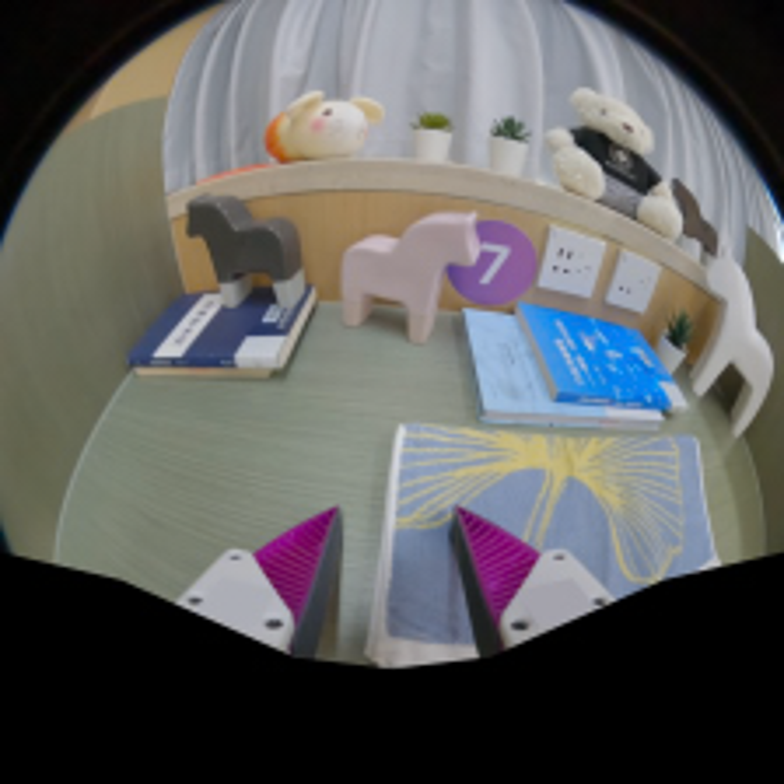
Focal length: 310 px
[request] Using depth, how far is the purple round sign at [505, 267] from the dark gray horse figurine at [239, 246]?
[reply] ~31.6 centimetres
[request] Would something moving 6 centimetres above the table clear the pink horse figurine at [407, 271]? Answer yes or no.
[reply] no
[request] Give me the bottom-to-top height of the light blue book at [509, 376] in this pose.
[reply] ~1.7 centimetres
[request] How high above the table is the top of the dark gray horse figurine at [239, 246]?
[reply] ~17.2 centimetres
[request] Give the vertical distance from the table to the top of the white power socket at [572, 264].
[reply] ~13.6 centimetres
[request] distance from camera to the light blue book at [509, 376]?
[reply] ~28.8 centimetres
